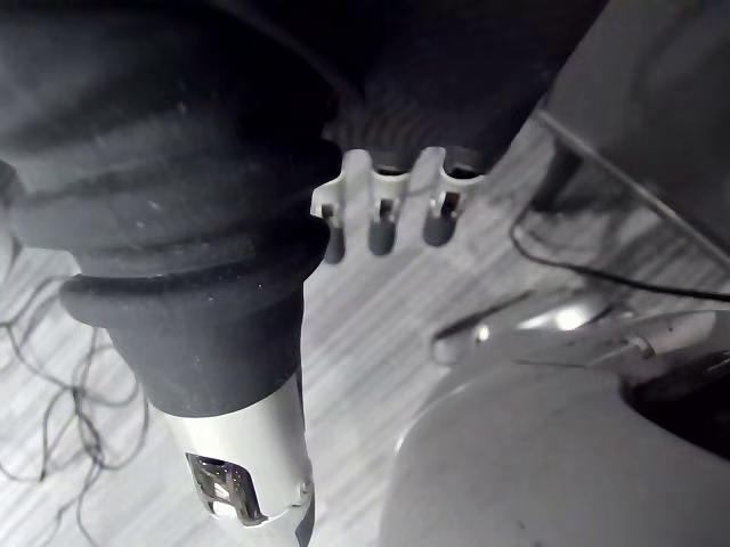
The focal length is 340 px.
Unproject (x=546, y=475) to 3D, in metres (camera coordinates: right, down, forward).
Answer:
(0.079, 0.078, 0.141)

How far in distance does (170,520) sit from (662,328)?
2.570 feet

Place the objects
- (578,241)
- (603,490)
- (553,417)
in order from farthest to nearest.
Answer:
(578,241)
(553,417)
(603,490)

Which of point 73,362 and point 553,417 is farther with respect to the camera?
point 73,362

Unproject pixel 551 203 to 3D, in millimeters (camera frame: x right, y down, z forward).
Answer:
(317, -135, 558)

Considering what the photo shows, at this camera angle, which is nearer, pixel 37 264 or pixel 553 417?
pixel 553 417

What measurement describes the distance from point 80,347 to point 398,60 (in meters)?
0.90

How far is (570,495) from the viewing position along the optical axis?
128 millimetres

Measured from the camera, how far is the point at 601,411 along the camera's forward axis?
154 mm

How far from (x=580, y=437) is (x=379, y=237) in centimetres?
13.8

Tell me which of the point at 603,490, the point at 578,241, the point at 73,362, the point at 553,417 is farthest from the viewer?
the point at 73,362

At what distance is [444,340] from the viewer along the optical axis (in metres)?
0.56

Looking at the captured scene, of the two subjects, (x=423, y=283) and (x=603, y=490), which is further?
(x=423, y=283)

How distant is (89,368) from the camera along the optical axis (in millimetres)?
711

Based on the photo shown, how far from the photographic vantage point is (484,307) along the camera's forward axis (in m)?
0.56

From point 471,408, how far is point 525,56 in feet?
0.62

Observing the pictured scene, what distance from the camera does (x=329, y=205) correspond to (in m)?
0.18

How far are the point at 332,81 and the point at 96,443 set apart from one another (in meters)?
0.89

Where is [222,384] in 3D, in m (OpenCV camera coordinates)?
(-0.026, 0.019, 0.067)

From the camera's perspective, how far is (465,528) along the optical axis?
0.475 ft

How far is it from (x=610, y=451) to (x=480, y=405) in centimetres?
7.7

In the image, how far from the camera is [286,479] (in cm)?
10.8

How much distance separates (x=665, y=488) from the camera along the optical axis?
0.11 metres
